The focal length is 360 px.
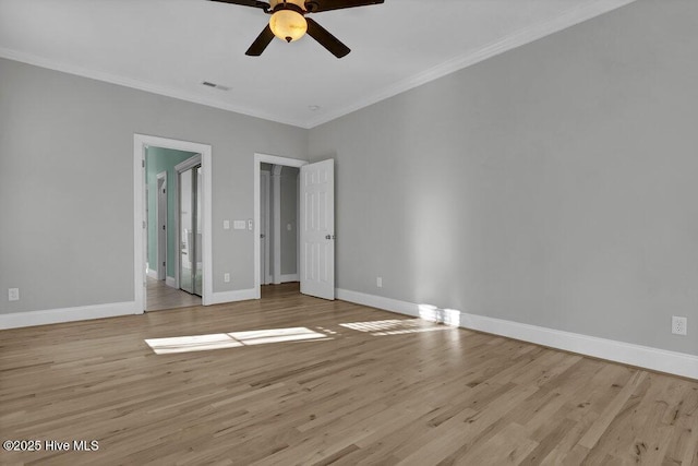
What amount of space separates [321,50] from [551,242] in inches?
117

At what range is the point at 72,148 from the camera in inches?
166

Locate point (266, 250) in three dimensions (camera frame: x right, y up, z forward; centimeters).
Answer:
(-171, -36, 754)

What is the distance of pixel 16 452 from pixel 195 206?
4.88 meters

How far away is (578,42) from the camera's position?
123 inches

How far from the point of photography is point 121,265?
453cm

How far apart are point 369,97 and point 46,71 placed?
382 cm

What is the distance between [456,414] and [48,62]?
5.31 m

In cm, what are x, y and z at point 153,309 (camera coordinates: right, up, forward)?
(-266, -104, 493)

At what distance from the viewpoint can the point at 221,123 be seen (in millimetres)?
5367

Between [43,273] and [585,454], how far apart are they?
16.8ft

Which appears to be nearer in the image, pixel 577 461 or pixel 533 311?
pixel 577 461

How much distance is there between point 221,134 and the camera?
5363 millimetres

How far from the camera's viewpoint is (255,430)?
190cm

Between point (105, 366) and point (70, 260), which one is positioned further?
point (70, 260)

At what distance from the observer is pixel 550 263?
3.31 metres

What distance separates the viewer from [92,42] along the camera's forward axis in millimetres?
3654

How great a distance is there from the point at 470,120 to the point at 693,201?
2.03 m

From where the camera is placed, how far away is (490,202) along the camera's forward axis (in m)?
3.77

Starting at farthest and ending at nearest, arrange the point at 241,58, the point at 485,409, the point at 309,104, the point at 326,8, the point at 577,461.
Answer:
the point at 309,104 > the point at 241,58 > the point at 326,8 > the point at 485,409 > the point at 577,461

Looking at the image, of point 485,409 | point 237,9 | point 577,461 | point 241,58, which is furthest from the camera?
point 241,58

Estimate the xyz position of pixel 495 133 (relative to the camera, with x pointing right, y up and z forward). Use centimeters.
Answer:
(150, 102, 371)

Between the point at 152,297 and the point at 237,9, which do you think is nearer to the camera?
the point at 237,9
